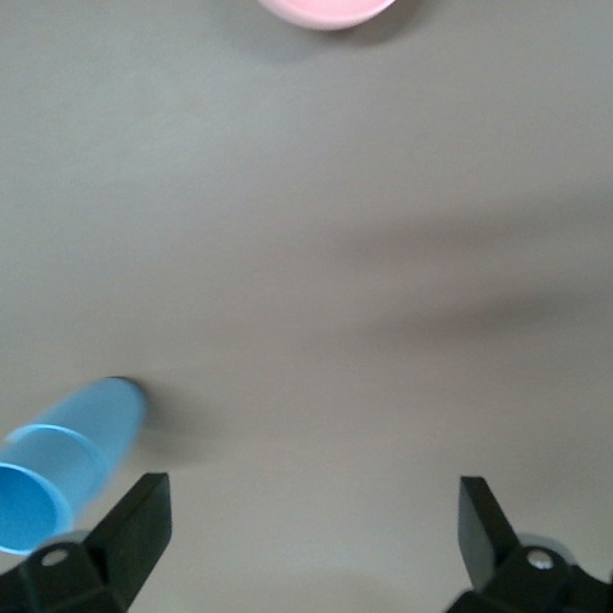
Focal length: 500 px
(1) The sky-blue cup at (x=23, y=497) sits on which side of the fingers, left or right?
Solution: left
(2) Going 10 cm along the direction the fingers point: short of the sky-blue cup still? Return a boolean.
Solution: true
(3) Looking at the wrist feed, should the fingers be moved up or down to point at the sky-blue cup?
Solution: down
